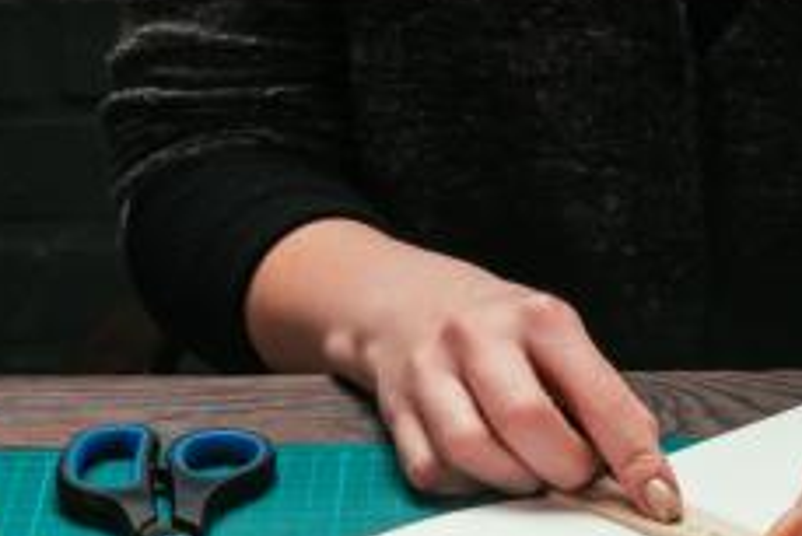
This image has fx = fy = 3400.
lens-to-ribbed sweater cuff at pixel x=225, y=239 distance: 1.32 metres
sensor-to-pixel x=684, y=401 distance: 1.25 metres
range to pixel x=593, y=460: 1.15 metres
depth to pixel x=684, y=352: 1.49 metres
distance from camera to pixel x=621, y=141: 1.44 metres
